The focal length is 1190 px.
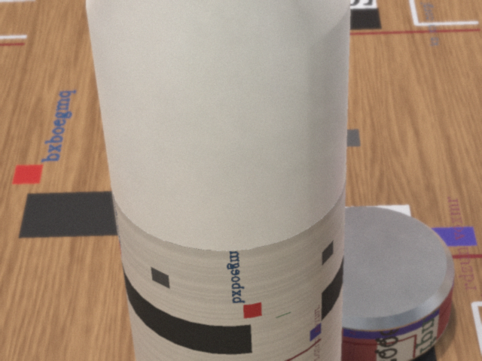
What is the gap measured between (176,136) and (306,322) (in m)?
0.11

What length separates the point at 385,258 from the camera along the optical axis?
57.6 centimetres

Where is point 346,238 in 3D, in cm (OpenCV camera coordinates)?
(5.2, 2.9, 58.7)

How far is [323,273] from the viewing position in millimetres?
441

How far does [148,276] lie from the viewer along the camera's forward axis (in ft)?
1.43

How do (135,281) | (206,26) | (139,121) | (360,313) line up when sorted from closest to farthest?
(206,26)
(139,121)
(135,281)
(360,313)

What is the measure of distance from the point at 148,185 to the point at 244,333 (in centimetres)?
7.4

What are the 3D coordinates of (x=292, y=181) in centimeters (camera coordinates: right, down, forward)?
(1.7, 0.0, 39.9)

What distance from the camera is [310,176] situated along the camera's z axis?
404 mm

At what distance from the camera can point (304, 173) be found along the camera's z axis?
0.40 meters

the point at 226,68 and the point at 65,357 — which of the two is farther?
the point at 65,357

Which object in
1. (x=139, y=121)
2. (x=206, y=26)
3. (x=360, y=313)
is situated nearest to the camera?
(x=206, y=26)

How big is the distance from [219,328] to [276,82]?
110mm

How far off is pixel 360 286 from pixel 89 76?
0.908 ft

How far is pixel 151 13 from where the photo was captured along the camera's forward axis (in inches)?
14.25

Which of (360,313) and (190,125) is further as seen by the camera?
(360,313)

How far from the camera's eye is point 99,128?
718mm

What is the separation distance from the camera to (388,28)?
0.79m

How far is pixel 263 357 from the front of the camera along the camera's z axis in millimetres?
450

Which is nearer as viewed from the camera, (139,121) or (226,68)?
(226,68)

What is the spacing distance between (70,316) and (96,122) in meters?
0.16

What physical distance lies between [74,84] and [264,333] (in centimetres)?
35.4

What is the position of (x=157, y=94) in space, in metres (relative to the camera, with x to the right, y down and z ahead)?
(-0.026, -0.027, 0.373)
